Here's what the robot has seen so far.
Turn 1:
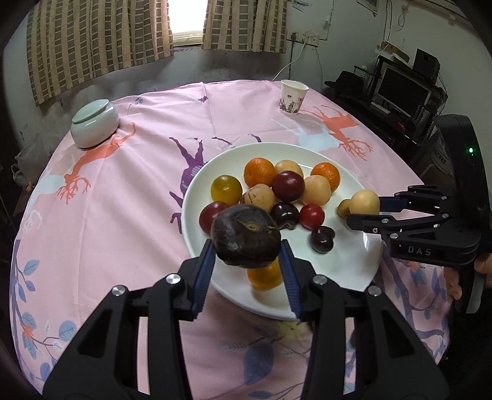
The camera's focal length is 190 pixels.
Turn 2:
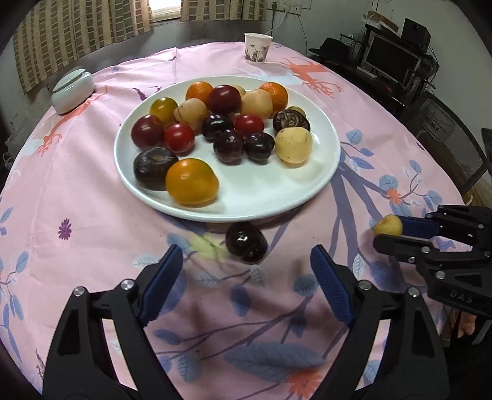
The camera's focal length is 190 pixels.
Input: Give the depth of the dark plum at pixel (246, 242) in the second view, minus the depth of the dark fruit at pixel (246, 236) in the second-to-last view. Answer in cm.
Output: 2.2 centimeters
